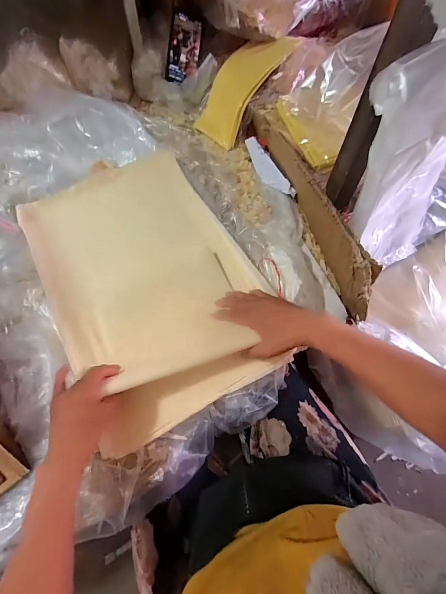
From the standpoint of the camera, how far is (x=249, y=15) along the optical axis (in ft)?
2.141

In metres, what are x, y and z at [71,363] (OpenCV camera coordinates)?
(-0.229, 0.101, 0.464)

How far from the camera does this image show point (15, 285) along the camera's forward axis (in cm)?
54.1

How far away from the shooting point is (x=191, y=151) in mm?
667

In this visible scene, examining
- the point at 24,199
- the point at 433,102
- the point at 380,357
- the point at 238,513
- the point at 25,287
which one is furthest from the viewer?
the point at 24,199

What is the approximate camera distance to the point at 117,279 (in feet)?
1.771

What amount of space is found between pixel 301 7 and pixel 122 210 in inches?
23.32

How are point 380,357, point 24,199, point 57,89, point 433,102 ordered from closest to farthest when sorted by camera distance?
point 433,102 → point 380,357 → point 24,199 → point 57,89

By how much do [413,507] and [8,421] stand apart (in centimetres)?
94.9

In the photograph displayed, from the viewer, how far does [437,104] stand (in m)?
0.310

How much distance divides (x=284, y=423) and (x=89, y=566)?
59.1 cm

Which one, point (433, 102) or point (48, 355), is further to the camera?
point (48, 355)

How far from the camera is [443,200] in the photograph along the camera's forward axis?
67.1 cm

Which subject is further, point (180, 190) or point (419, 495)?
point (419, 495)

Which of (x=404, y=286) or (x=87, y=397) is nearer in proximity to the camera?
(x=87, y=397)

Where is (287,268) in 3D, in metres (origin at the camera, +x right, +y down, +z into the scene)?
(0.115, -0.050, 0.545)

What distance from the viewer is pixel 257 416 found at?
1.600 ft

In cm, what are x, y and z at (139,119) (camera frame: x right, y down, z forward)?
(-18.1, -38.5, 66.7)

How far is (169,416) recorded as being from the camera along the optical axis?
1.519 ft

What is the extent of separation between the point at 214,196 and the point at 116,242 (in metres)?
0.208

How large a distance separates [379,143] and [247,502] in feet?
1.675

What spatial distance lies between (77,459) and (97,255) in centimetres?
33.7

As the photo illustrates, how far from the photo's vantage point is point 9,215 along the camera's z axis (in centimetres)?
59.3
